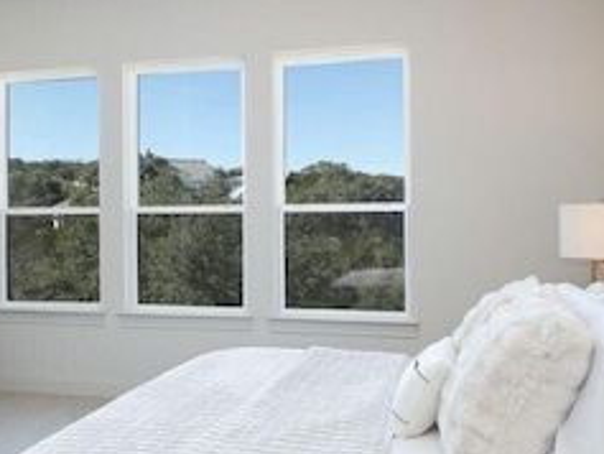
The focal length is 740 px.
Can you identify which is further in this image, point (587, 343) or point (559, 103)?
point (559, 103)

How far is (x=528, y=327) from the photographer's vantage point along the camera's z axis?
5.85 ft

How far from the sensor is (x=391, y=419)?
213 centimetres

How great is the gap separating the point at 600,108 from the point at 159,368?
3.01 metres

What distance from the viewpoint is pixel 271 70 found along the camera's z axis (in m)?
4.57

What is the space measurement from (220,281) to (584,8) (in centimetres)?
262

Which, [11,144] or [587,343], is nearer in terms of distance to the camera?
[587,343]

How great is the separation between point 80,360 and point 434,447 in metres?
3.42

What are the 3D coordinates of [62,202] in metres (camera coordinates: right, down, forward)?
(-1.68, -0.17, 4.98)

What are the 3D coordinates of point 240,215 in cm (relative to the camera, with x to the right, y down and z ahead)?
(-41, -7, 475)

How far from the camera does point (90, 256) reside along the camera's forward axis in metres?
4.91

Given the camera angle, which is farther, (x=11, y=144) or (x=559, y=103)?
(x=11, y=144)

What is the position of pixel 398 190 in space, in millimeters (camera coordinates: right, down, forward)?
(559, -223, 4568)

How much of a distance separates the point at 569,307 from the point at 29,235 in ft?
13.1

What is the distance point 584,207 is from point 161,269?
8.68ft

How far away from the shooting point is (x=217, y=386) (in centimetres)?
245

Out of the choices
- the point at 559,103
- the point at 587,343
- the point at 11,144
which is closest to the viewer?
the point at 587,343

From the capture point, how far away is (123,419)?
6.66 feet

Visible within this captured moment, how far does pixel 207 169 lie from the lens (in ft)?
15.8

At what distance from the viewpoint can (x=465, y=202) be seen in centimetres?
437

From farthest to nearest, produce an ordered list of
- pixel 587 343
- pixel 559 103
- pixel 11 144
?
pixel 11 144 → pixel 559 103 → pixel 587 343

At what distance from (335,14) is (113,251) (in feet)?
6.75

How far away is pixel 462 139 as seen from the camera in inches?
172
